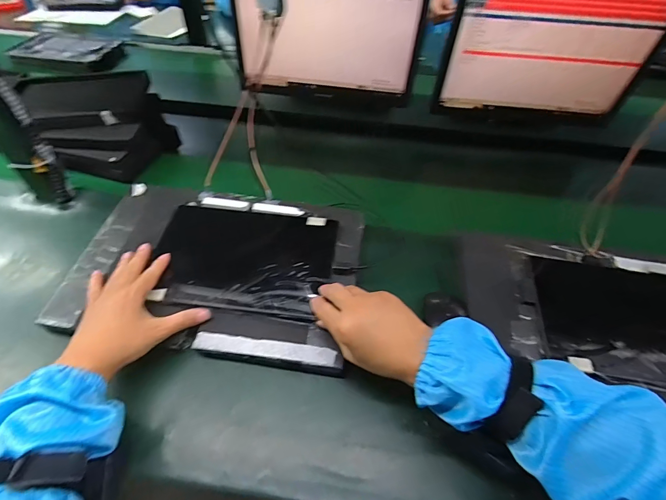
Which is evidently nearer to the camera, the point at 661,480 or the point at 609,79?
the point at 661,480

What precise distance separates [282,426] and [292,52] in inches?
26.63

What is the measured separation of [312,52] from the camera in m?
0.713

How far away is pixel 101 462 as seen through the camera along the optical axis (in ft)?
1.124

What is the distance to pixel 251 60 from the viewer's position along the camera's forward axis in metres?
0.732

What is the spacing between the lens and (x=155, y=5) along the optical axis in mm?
1243

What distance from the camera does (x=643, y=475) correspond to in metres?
0.269

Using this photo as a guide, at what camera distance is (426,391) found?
1.145 ft

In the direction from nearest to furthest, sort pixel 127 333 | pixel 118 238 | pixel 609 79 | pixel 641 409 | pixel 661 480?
1. pixel 661 480
2. pixel 641 409
3. pixel 127 333
4. pixel 118 238
5. pixel 609 79

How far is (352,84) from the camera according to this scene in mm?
736

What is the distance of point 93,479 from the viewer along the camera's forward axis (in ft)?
1.087

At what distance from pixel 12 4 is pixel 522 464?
176.6cm

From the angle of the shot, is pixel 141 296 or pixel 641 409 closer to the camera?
pixel 641 409

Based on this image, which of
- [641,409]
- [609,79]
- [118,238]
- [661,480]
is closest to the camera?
[661,480]

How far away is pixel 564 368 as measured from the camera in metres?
0.333

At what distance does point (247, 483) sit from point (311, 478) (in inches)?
2.57

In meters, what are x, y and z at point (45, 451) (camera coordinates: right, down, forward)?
(-0.238, 0.167, 0.296)

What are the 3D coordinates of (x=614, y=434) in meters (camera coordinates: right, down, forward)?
(0.226, 0.148, 0.287)

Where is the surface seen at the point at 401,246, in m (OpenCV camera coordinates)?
(0.106, -0.005, 0.554)

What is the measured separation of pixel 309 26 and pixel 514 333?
0.642 m

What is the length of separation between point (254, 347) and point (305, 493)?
0.161 meters

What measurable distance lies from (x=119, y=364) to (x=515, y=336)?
469 millimetres
